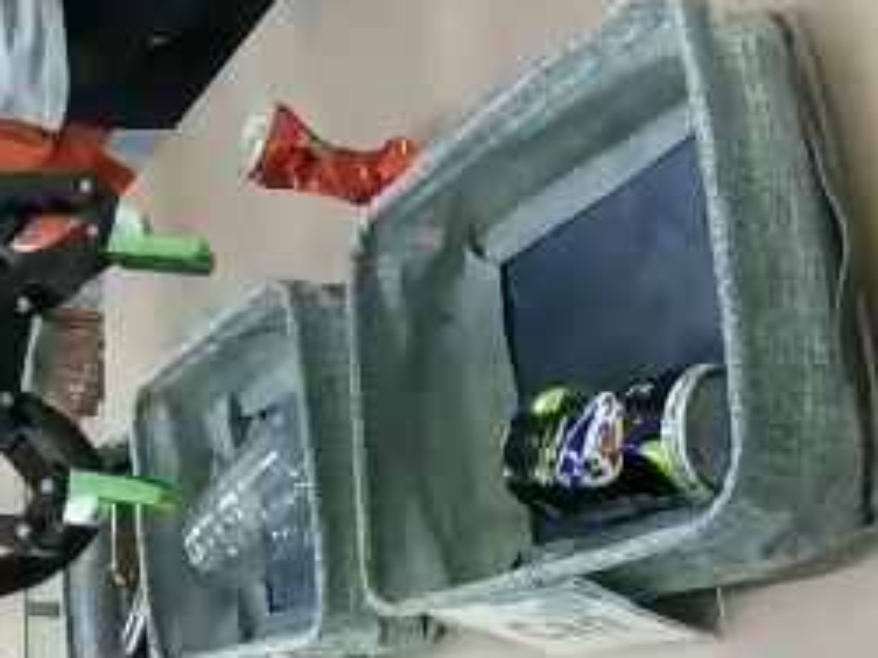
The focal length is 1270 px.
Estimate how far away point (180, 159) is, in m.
1.260
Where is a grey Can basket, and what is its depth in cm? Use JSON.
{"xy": [428, 372], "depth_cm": 70.0}
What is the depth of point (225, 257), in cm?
111.6
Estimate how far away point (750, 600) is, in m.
0.512
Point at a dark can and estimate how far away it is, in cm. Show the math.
Position in the image: (659, 435)
Edge pixels: (612, 389), (620, 497)
Apparent size = √((620 - 612)² + (497 - 389)²) = 108 px
True size ≈ 4.6 cm
Distance = focal length · true size / apparent size = 1270 · 4.6 / 108 = 54.1 cm
